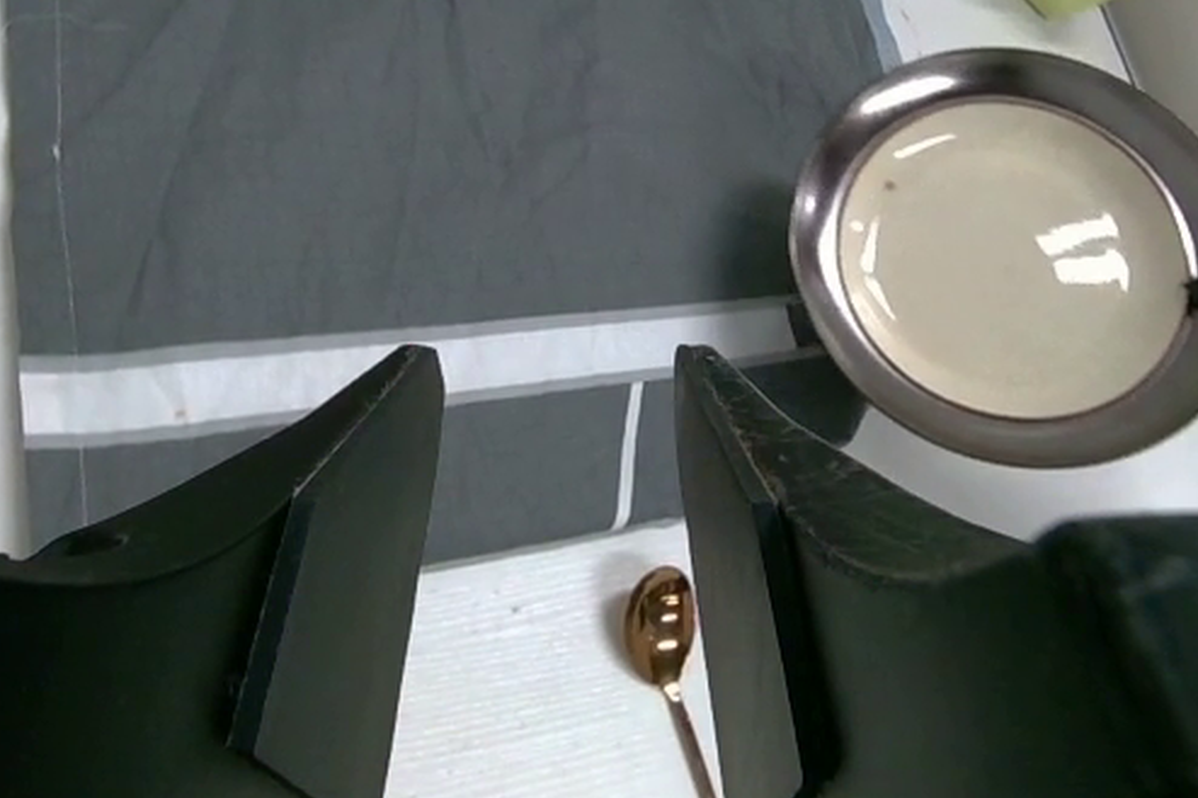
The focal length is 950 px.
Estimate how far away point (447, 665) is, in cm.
38.9
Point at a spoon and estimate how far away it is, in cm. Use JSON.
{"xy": [660, 614], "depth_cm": 41.6}
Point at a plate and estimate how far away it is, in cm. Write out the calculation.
Position in the image: (1005, 214)
Edges: (792, 234), (1193, 274)
Apparent size = √((1193 - 792)² + (274 - 234)²) = 403 px
True size ≈ 19.7 cm
Distance from the camera = focal length × true size / apparent size = 950 × 19.7 / 403 = 46.4 cm
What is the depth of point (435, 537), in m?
0.401
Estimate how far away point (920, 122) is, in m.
0.500
